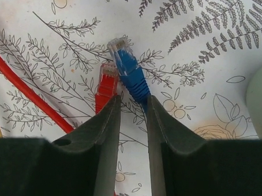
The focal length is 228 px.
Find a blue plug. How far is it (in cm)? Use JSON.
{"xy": [127, 69], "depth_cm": 13.8}
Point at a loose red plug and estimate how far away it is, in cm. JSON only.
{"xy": [107, 83], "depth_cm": 14.7}
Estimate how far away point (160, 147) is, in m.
0.071
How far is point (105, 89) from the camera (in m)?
0.148
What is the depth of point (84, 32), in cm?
15.0
